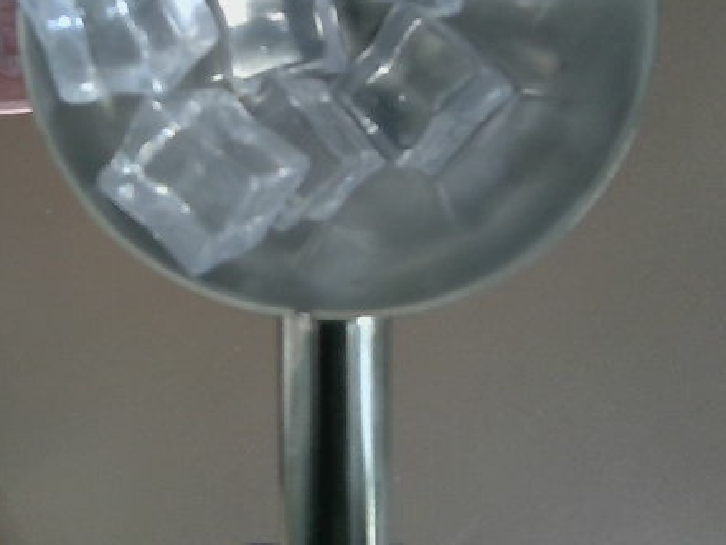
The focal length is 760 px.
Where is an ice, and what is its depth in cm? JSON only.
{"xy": [200, 174], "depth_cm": 12.2}
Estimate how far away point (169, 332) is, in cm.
30.2
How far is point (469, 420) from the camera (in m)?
0.292
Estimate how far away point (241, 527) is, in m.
0.300
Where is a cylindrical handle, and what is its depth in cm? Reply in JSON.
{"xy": [335, 360], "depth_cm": 10.8}
